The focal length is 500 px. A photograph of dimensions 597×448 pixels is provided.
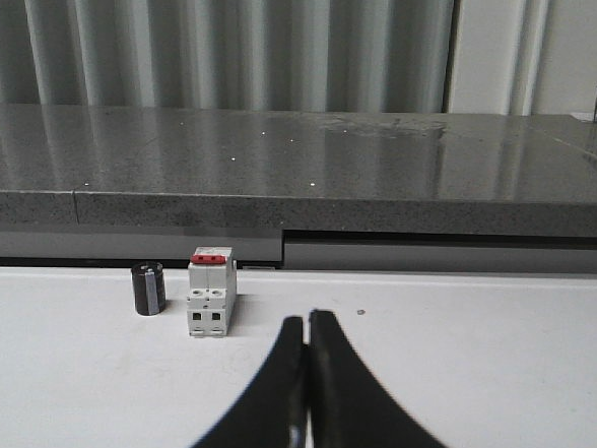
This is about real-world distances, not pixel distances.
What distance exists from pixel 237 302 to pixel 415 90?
31.76 inches

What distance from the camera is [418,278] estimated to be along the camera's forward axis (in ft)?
1.897

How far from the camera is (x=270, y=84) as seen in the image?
1.137 metres

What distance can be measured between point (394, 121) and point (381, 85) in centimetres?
13.4

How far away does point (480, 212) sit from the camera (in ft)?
1.825

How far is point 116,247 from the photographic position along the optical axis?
59.8cm

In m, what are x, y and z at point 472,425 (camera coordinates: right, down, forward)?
(0.129, 0.148, 0.373)

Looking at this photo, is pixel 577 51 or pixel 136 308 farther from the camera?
pixel 577 51

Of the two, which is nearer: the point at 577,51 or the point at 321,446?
the point at 321,446

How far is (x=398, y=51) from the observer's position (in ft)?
3.633

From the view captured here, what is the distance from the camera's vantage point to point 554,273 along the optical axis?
1.957 ft

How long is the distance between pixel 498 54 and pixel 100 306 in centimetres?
97.4

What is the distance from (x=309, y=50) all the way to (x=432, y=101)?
11.88 inches

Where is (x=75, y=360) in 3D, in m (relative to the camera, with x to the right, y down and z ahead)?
(-0.192, 0.117, 0.439)

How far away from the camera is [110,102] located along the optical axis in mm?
1164

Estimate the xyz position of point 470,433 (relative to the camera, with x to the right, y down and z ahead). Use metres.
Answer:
(0.125, 0.151, 0.366)

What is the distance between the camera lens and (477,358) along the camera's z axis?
44.6cm

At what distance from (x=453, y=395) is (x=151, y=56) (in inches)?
38.20

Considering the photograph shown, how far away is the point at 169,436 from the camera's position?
36.2 centimetres

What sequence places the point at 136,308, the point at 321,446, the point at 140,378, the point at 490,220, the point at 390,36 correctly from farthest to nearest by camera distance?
the point at 390,36, the point at 490,220, the point at 136,308, the point at 140,378, the point at 321,446

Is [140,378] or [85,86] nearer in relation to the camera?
[140,378]

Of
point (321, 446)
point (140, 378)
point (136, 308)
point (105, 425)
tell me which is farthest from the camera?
point (136, 308)

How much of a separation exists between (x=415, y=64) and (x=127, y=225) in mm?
807
